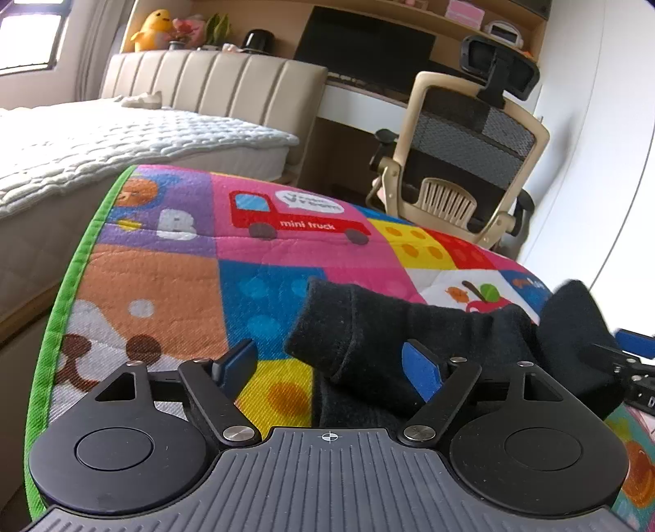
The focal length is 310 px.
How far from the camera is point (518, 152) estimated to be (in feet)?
2.601

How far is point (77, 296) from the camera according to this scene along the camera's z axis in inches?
5.51

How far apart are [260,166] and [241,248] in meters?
0.823

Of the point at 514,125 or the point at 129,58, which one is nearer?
the point at 514,125

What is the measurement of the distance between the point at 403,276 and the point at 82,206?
0.464 meters

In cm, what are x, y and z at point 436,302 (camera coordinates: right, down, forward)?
(10.5, 3.1, 28.7)

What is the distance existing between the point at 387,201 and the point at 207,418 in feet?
3.124

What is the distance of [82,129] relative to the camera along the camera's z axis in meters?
0.572

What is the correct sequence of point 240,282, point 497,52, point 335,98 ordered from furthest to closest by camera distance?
1. point 335,98
2. point 497,52
3. point 240,282

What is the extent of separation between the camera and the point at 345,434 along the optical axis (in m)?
0.061

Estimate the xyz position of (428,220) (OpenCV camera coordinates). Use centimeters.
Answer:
(31.7, -15.8, 94.3)

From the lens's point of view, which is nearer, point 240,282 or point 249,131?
point 240,282

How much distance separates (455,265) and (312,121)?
3.507 ft

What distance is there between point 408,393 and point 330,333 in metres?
0.054

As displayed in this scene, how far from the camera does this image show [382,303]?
7.68 inches

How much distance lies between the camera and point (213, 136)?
74.0 cm

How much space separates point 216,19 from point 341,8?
2.351 ft

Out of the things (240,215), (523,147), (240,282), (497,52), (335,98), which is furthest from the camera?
(335,98)

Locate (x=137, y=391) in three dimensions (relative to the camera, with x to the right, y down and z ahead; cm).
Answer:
(-5.3, 3.4, 7.0)

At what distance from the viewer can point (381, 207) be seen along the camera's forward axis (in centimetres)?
99.8

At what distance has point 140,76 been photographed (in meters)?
1.199

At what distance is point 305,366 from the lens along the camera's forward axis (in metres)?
0.177

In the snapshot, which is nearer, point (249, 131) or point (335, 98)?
point (249, 131)
